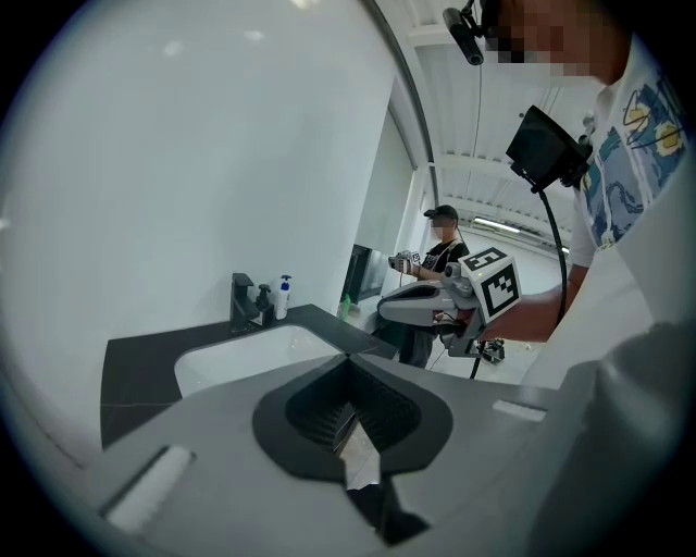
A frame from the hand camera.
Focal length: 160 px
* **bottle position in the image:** <283, 298>
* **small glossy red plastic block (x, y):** not found
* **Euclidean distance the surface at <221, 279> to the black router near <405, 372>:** black router not found
